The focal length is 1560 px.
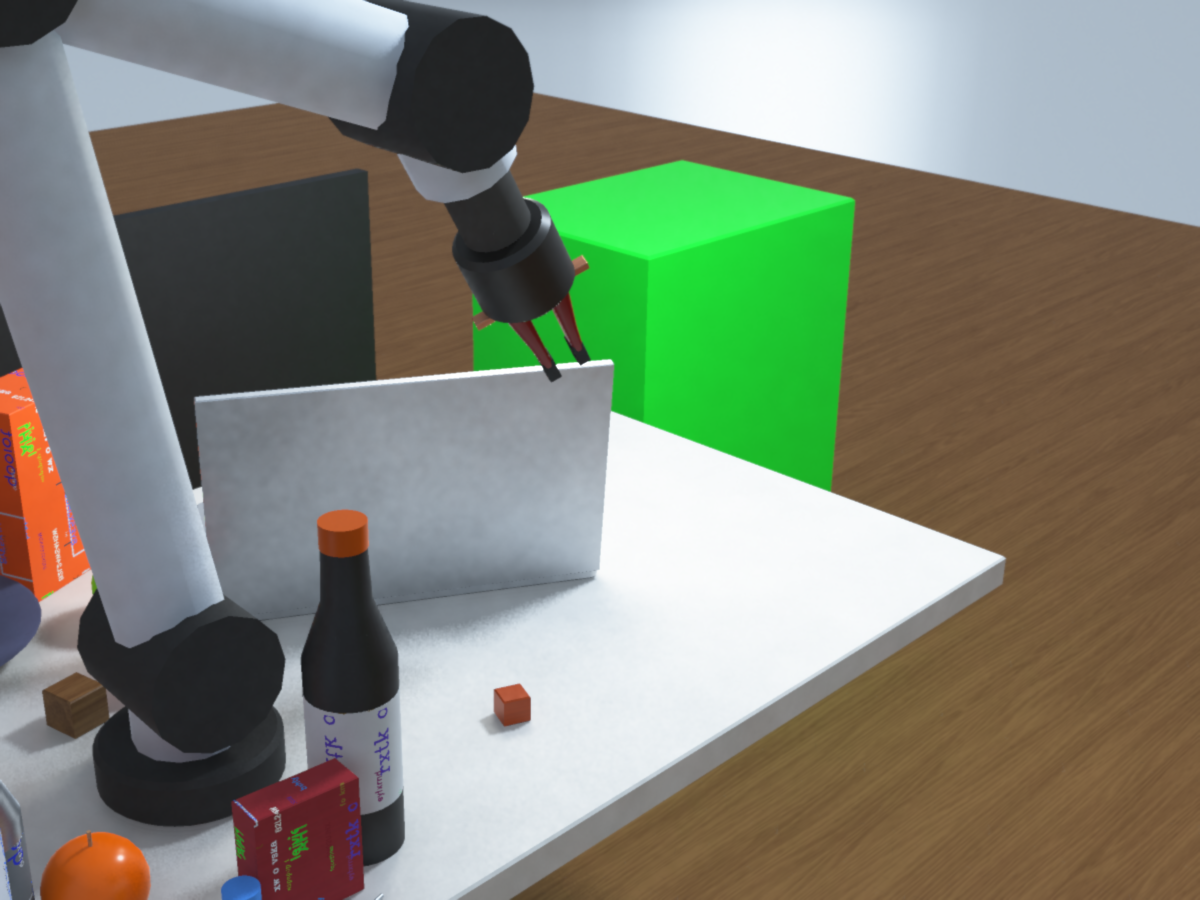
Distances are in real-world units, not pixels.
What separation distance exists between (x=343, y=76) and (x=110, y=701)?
1.700 ft

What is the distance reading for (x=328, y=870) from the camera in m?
0.949

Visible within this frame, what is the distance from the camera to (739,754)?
2.219m

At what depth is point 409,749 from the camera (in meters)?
1.116

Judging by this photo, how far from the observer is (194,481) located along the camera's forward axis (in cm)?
186.6

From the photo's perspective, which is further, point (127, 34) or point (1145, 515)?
point (1145, 515)

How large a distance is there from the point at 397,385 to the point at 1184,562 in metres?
2.009

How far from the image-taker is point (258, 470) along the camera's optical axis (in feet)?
3.962

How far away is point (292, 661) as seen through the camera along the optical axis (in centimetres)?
122.4

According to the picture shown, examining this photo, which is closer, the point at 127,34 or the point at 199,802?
the point at 127,34

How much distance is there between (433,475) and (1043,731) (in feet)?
4.436

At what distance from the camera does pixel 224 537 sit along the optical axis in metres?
1.229

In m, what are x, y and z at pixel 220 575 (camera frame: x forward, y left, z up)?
(1.246, 0.303, -0.100)

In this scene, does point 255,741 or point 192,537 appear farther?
point 255,741

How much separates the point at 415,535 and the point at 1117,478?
2.198 m

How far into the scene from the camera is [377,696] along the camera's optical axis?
95.3 centimetres

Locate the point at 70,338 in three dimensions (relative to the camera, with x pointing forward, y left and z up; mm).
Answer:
(889, 302, 64)
